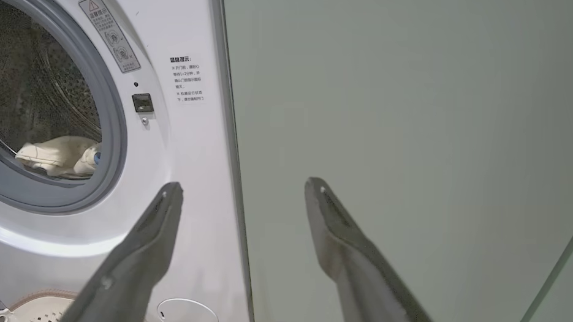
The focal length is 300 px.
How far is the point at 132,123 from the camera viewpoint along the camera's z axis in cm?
34.8

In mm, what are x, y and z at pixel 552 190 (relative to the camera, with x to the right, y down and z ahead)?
(309, 34, 383)

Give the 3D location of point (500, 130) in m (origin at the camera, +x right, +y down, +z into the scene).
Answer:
(0.224, -0.032, 0.341)

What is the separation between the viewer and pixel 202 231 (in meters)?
0.41

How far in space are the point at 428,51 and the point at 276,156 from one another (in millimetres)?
183

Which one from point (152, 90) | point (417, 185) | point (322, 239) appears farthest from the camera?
point (417, 185)

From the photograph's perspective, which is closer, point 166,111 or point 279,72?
point 279,72

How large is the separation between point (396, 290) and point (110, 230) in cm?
48.6

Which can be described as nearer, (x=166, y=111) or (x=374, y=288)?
(x=374, y=288)

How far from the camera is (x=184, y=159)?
1.154ft

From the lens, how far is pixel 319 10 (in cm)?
27.2

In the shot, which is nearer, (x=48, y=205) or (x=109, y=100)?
(x=109, y=100)

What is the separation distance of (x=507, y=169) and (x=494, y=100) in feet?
0.30

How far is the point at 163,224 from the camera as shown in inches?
3.21

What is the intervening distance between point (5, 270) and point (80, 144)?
26.9cm

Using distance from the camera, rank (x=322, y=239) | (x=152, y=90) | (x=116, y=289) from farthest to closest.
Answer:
(x=152, y=90) > (x=322, y=239) > (x=116, y=289)

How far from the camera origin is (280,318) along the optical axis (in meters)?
0.51

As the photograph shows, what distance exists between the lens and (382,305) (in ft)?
0.22

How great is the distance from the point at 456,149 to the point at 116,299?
365 mm

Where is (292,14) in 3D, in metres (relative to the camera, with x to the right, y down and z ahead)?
(0.005, -0.134, 0.274)

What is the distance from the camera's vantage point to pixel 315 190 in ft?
0.32

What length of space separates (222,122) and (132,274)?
272 millimetres

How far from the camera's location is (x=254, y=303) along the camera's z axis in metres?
0.49
